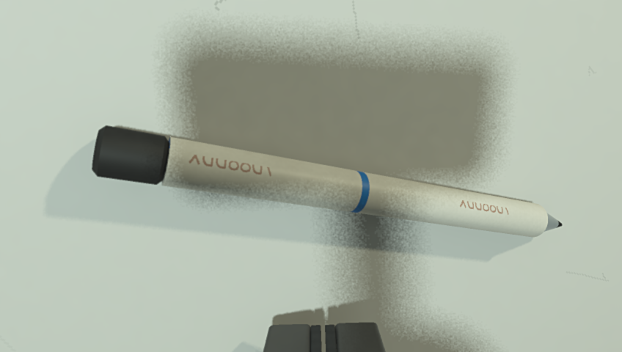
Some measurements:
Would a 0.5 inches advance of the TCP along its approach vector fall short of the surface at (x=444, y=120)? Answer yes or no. Yes
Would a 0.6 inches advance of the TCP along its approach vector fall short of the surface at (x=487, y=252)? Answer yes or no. Yes
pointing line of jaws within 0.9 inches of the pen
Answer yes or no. No
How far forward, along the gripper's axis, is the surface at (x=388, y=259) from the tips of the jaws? Approx. 0.6 inches.
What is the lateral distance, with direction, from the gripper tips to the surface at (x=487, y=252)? Probably 1.8 inches to the right.
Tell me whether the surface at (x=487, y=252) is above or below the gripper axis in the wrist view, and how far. 0.4 inches up relative to the gripper axis.
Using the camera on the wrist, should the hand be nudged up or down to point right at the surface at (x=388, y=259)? The answer is up.
